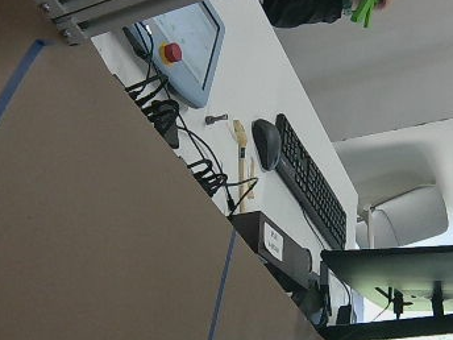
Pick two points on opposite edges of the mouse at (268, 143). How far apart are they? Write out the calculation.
True span ≈ 9.8 cm
Endpoints: (260, 119), (275, 164)
Span in the image = sqrt((275 - 260)^2 + (164 - 119)^2) = 47 px
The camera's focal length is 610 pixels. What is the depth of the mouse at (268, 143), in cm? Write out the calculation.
Depth = focal length * true span / span in the image = 610 * 9.8 / 47 = 127.2 cm
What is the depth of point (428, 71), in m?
2.50
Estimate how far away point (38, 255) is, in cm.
55.0
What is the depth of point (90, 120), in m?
0.64
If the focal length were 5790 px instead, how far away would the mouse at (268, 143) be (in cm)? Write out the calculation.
Depth = focal length * true span / span in the image = 5790 * 9.8 / 47 = 1207.3 cm
